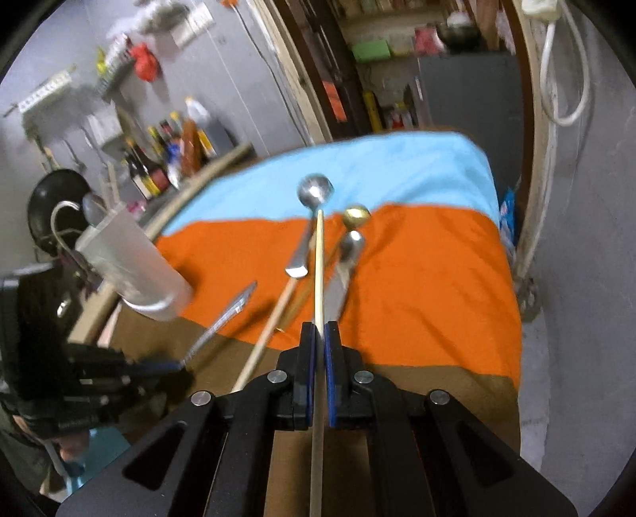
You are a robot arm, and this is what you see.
(1) Say the depth of the spot at (200, 339). In mm, please. Roughly is fine. Tell me briefly.
Solution: It's roughly 186mm from the lens.
(2) what is distance of the spot at (407, 240) to the camera
In mm, please. Roughly is fine. Tell me briefly.
Solution: I'd say 199mm.
(3) Next, the distance between the spot at (407, 240) and the spot at (234, 338). In mm, please. Roughly is fine. Tell me briefly.
Solution: I'd say 166mm.
(4) How much deeper does the spot at (229, 352) sit in the image than the spot at (284, 440)? In mm, please. Roughly is fine. Tell me briefly.
Solution: About 60mm.
(5) Tell me how far into the scene the spot at (410, 417) sits, measured from the camera. In mm, please. Roughly is fine. Tell me briefly.
Solution: Depth: 64mm.
(6) What's the z-distance of the spot at (234, 338) from the camera? In mm, please. Roughly is fine. Tell me briefly.
Solution: Close to 184mm.
